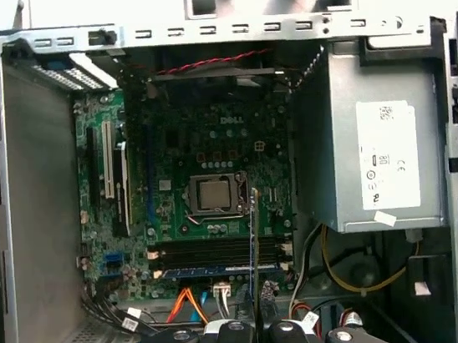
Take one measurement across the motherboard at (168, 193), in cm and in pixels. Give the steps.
Physical size ≈ 24.3 cm
Opposite edges: (80, 196), (291, 189)
Size in the image = √((291 − 80)² + (196 − 189)²) = 211 px
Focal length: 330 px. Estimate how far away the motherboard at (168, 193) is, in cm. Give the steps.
Depth = focal length × physical size ÷ size in the image = 330 × 24.3 ÷ 211 = 38.0 cm
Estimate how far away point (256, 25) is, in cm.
22.5
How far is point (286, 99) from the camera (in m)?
0.382
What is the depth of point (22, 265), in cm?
27.8
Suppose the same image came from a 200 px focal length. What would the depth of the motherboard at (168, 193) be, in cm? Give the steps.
Depth = focal length × physical size ÷ size in the image = 200 × 24.3 ÷ 211 = 23.0 cm
